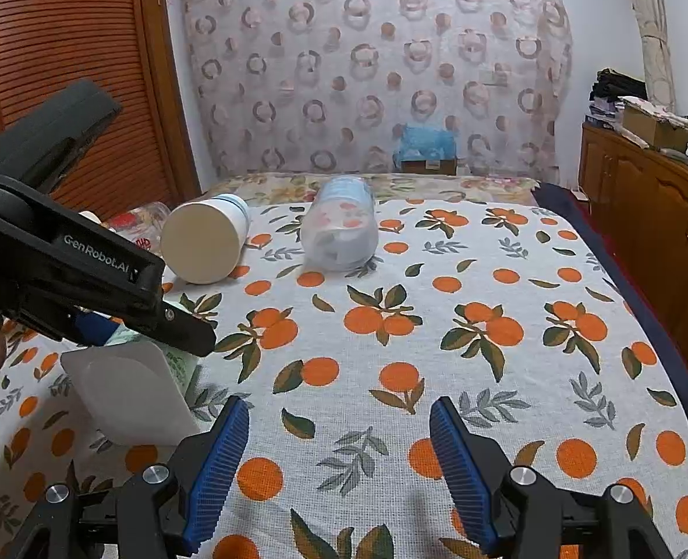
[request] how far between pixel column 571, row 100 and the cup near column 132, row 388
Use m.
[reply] 2.36 metres.
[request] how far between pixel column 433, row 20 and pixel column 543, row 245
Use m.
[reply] 1.97 metres.
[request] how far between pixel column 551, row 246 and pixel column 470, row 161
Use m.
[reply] 1.89 metres.
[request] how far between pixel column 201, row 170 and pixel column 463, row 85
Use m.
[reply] 1.75 metres.
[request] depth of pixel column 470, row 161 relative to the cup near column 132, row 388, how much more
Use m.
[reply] 1.83 metres.
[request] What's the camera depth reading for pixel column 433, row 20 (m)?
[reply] 1.59 metres.
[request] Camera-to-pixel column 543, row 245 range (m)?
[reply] 0.29 metres.
